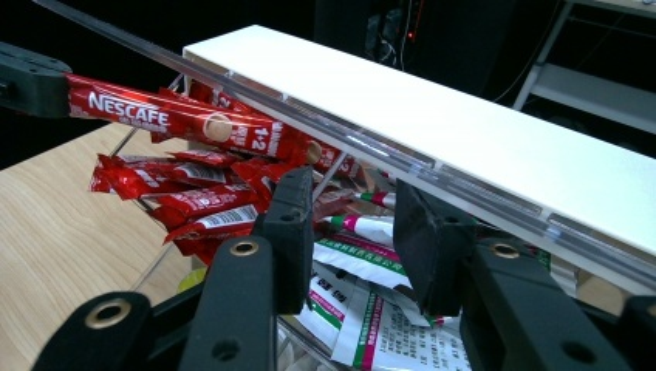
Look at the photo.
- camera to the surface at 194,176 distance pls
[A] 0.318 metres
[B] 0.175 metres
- B
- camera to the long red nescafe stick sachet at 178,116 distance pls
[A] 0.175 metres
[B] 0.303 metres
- A
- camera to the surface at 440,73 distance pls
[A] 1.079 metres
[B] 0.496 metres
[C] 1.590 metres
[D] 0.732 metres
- C
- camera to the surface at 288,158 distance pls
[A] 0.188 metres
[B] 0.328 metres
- A
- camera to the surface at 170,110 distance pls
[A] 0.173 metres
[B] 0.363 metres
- A
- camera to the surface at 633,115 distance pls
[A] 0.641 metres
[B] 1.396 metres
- B
